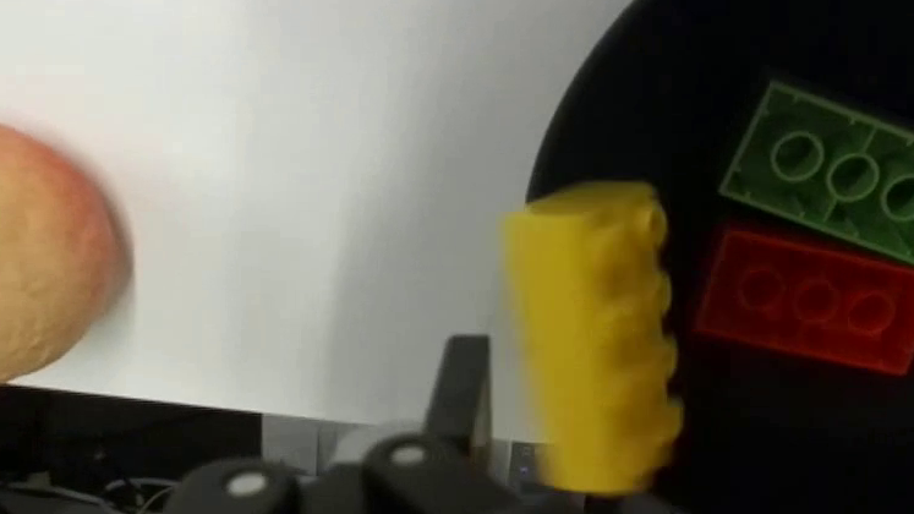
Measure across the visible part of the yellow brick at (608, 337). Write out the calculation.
Actual size: about 3.3 cm
Opposite edges: (522, 345), (664, 333)
Size in the image = sqrt((664 - 522)^2 + (345 - 333)^2) = 143 px
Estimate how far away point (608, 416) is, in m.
0.206
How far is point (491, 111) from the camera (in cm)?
25.3
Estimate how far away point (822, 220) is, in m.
0.242
